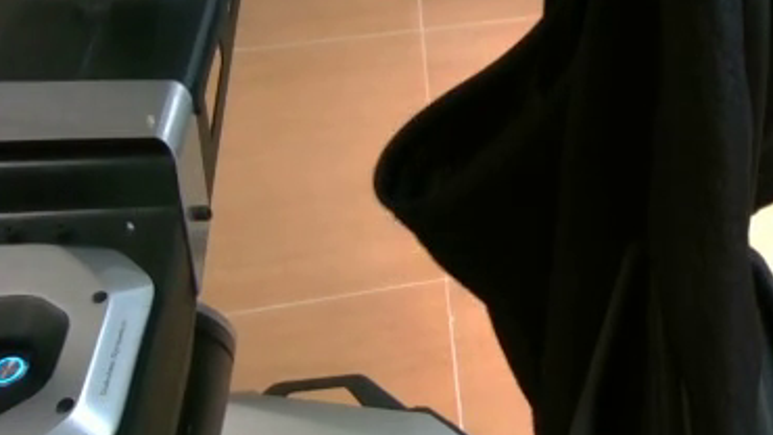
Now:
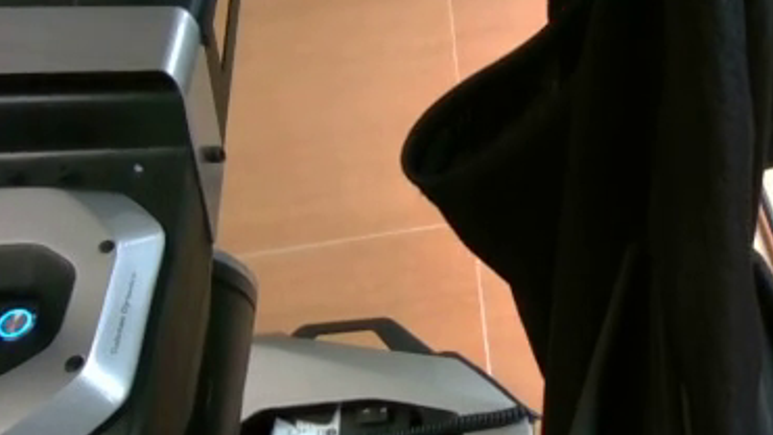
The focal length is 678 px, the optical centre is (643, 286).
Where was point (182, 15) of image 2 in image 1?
[177, 88]
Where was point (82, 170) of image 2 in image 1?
[78, 228]
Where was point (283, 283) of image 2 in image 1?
[258, 342]
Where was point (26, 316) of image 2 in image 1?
[18, 364]
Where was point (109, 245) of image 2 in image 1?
[102, 296]
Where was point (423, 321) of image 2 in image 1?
[396, 378]
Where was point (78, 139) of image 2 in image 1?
[75, 199]
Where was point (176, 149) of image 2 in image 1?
[167, 208]
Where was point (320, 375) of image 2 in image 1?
[291, 432]
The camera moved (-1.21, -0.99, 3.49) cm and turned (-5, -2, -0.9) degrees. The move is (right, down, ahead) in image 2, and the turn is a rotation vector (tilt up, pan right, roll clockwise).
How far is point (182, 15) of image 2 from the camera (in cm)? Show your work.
In image 1: (177, 88)
Lens distortion: too large to triangulate
Depth by eye ≈ 37.7 cm
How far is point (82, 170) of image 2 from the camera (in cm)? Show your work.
In image 1: (78, 228)
Lens distortion: too large to triangulate
Depth by eye ≈ 35.8 cm
